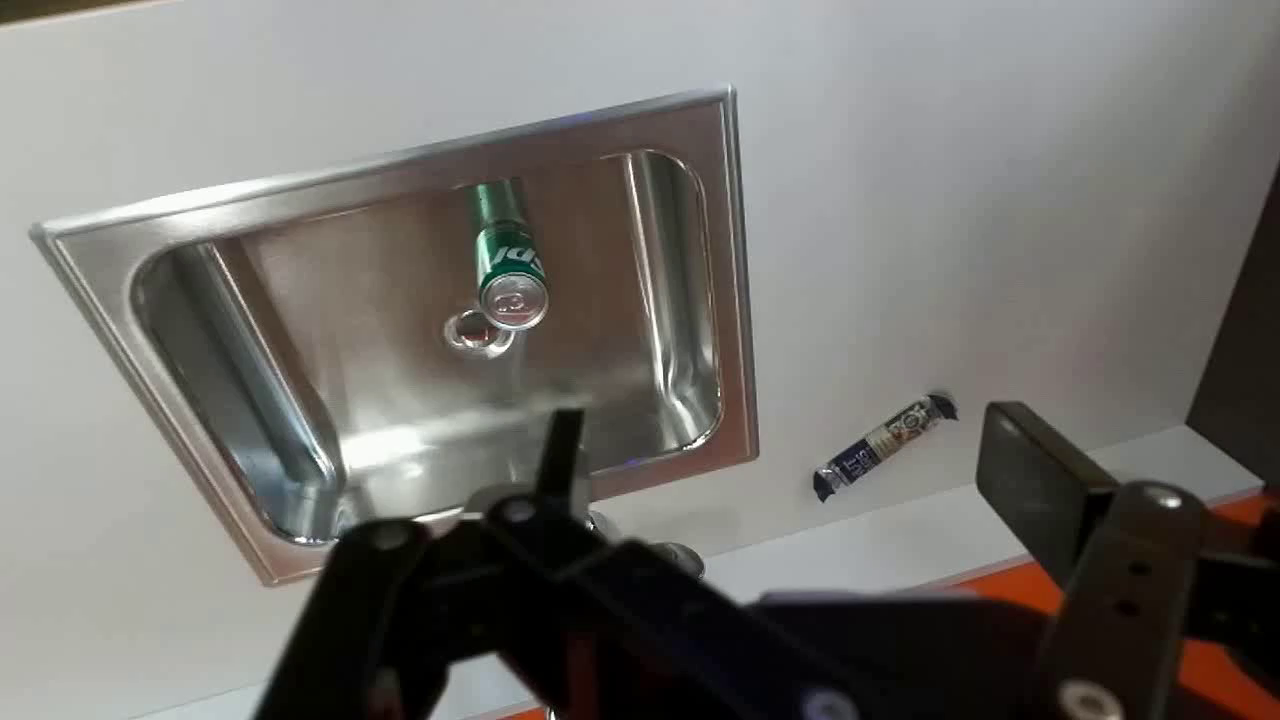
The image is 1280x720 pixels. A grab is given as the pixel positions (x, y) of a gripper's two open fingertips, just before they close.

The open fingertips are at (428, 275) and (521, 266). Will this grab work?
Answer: No

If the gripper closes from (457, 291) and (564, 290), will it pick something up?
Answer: Yes

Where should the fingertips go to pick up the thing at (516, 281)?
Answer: [[465, 286], [555, 275]]

